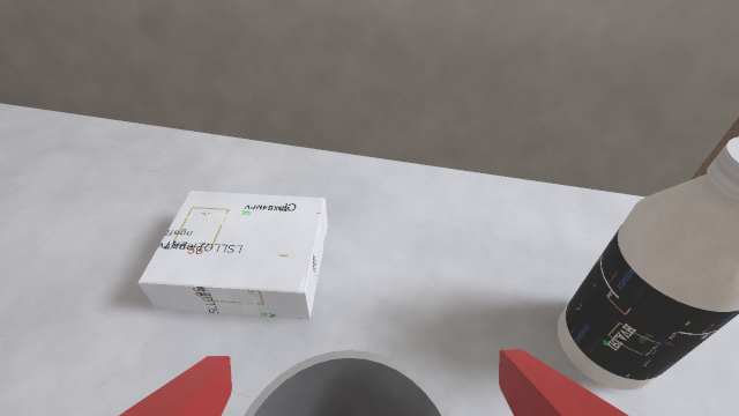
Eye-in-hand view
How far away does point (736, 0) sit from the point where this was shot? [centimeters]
Maybe 42.9 cm.

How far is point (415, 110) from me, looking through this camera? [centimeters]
Estimated at 60.6 cm.

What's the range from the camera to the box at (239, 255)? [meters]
0.255 m from the camera.

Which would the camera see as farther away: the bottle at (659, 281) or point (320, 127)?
That's point (320, 127).

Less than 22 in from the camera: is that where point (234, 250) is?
yes

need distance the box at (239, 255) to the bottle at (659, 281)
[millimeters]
225 mm

